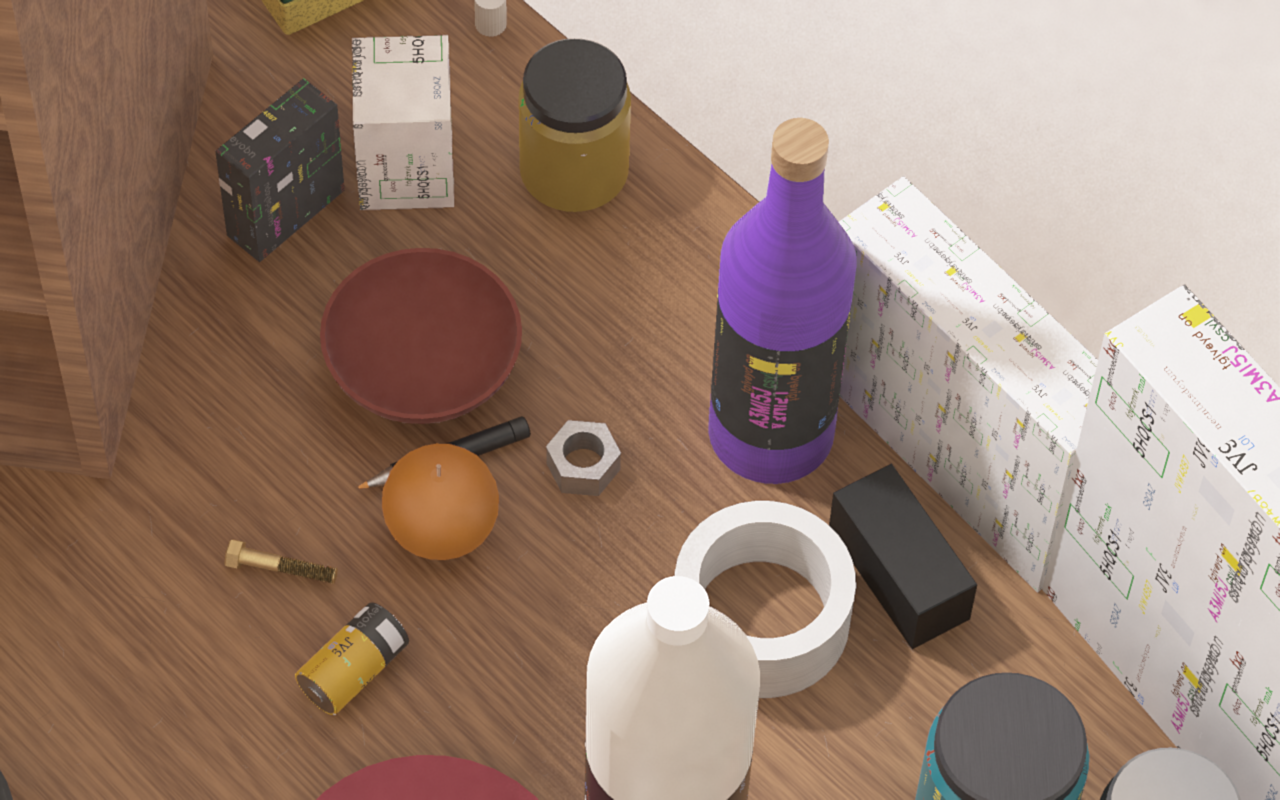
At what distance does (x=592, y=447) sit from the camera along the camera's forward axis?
218.6cm

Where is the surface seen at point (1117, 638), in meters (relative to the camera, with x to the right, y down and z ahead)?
(0.273, 0.136, 2.089)

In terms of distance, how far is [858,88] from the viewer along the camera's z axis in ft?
10.30

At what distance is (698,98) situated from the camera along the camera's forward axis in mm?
3131

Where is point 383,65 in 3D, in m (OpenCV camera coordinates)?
(-0.156, -0.203, 2.218)

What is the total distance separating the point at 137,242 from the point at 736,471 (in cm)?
38.1

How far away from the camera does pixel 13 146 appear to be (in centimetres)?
188.1

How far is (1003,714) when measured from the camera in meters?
1.97

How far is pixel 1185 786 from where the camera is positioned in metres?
1.96

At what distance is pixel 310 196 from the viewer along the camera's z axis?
2.25m

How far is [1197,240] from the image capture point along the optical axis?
3.07 m

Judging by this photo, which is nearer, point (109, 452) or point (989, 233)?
point (109, 452)

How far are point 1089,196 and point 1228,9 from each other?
240 millimetres

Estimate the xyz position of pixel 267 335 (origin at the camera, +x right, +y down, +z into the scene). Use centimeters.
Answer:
(-22.7, -3.9, 222.7)

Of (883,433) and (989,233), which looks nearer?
(883,433)

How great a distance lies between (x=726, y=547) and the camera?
212.5 centimetres

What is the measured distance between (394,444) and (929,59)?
1095 mm

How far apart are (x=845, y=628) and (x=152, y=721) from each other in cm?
40.0

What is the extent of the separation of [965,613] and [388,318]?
0.40 m

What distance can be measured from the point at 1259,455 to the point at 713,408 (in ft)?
1.31
